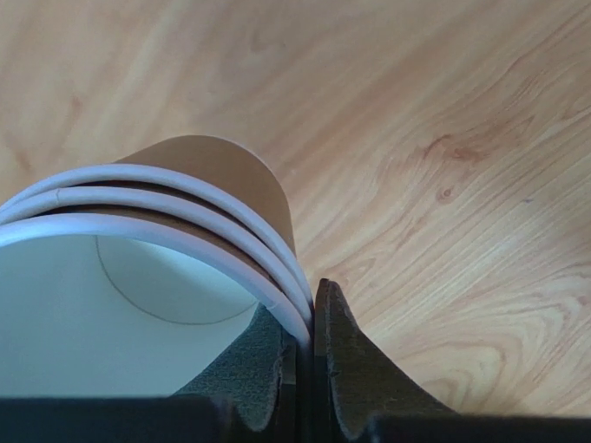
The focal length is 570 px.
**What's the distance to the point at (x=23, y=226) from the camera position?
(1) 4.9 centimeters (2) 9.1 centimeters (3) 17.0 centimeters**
2

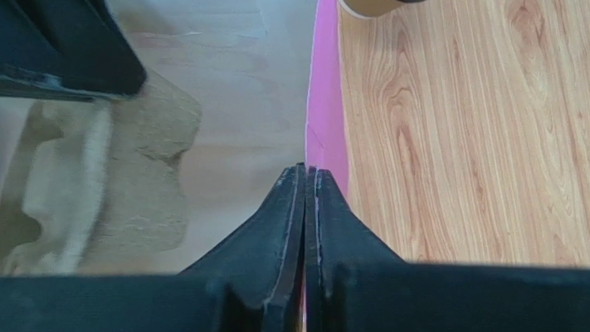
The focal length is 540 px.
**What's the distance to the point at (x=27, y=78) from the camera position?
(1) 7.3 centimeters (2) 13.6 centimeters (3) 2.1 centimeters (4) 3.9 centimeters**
2

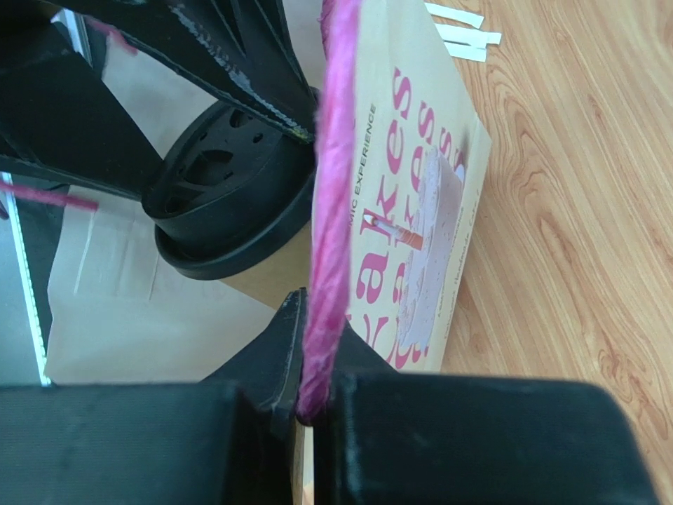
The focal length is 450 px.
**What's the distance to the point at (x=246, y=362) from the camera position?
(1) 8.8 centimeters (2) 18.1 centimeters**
1

